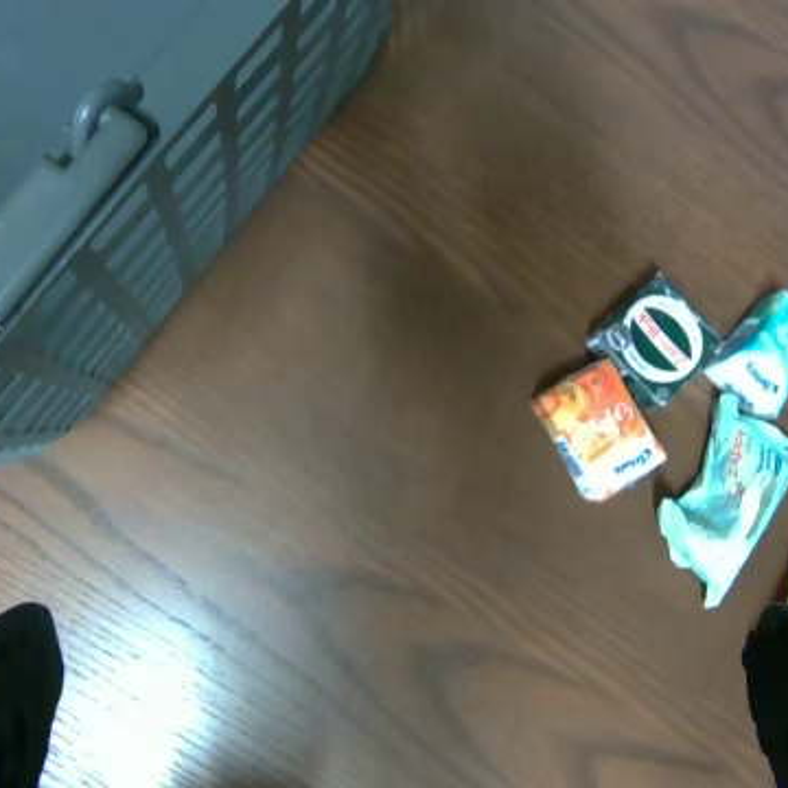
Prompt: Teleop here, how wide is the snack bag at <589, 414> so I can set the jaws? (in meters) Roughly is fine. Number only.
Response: 0.05

